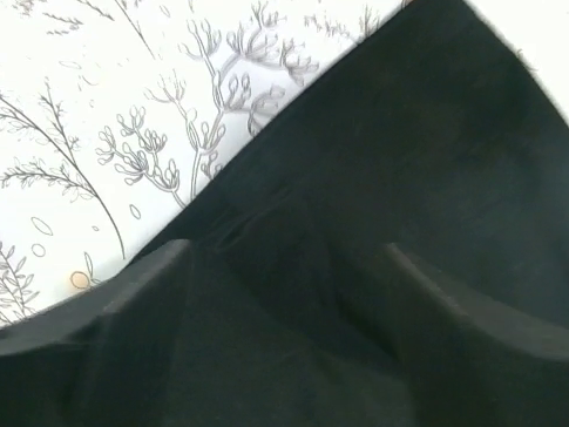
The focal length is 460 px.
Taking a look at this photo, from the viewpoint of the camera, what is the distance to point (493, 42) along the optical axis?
171mm

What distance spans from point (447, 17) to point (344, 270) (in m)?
0.107

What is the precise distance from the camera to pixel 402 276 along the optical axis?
0.435 feet

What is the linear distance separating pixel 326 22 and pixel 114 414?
0.485 ft

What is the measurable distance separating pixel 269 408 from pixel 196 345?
0.146 feet

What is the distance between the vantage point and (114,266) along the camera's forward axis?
0.666 feet

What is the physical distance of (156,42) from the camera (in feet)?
0.590

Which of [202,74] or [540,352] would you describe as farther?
[202,74]

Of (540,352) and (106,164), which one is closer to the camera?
(540,352)

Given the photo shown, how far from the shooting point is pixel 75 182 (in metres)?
0.195

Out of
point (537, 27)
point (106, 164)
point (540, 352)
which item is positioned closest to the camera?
point (540, 352)

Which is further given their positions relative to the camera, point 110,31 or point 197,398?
point 197,398

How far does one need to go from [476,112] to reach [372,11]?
2.20 inches

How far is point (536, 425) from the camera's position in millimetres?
62

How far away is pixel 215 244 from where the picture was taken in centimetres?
19.6

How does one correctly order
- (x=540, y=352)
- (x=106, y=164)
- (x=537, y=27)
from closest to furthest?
(x=540, y=352) < (x=537, y=27) < (x=106, y=164)

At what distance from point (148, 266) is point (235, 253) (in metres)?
0.076

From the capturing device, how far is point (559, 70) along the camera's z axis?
0.563 ft

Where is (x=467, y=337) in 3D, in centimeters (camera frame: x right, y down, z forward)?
(3.4, 2.3, 8.5)

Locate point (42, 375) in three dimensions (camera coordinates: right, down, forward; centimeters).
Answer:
(-3.5, 2.3, 6.7)

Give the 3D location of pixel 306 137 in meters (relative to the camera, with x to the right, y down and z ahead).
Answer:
(0.009, -0.030, 0.184)

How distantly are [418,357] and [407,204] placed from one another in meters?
0.081

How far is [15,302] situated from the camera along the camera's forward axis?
21.0cm
